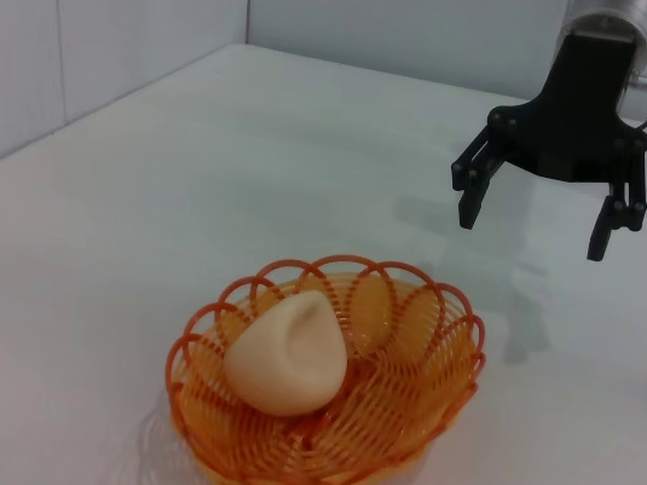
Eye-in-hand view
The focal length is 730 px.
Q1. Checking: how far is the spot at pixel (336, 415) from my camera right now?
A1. It's about 36.1 cm away.

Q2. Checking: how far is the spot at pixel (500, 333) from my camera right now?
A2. It's about 45.4 cm away.

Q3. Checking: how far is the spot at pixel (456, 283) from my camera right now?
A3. It's about 49.8 cm away.

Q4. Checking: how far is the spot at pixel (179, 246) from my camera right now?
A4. It's about 49.6 cm away.

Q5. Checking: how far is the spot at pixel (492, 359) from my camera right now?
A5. It's about 43.0 cm away.

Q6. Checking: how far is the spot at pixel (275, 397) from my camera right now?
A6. It's about 33.7 cm away.

